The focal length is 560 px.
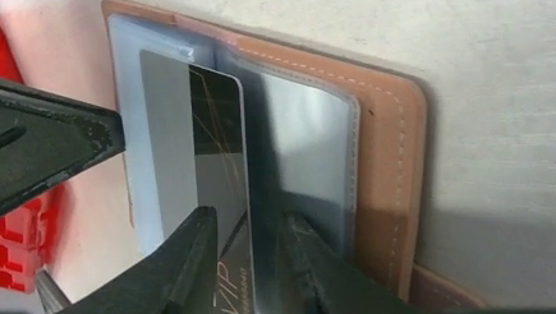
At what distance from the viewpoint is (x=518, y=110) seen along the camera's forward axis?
90 millimetres

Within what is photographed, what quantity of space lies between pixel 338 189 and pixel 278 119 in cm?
2.4

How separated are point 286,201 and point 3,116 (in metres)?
0.12

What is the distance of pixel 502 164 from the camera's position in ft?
0.31

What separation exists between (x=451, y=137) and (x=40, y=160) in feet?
0.52

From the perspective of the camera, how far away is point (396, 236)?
117mm

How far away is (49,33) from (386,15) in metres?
0.27

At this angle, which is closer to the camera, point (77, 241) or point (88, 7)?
point (88, 7)

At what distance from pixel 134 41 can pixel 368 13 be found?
0.09m

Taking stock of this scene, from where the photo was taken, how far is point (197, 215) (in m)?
0.14

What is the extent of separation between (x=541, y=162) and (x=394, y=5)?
0.125 feet

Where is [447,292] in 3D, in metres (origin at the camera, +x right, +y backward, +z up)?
(0.035, -0.115, -0.028)

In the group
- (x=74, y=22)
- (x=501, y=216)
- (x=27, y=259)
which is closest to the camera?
(x=501, y=216)

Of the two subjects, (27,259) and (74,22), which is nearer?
(74,22)

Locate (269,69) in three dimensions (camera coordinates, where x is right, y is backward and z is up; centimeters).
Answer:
(-0.2, -13.5, 2.1)

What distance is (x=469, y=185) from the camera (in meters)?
0.10

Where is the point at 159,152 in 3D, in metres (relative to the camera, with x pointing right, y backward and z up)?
(-0.040, -0.184, 0.002)

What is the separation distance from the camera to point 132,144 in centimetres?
20.0

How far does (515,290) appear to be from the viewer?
10.1 centimetres

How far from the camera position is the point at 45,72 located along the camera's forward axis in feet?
1.18

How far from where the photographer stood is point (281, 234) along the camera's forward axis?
0.14 m

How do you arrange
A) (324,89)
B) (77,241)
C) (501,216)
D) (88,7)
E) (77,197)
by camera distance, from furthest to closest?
(77,241), (77,197), (88,7), (324,89), (501,216)

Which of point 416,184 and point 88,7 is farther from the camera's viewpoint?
point 88,7
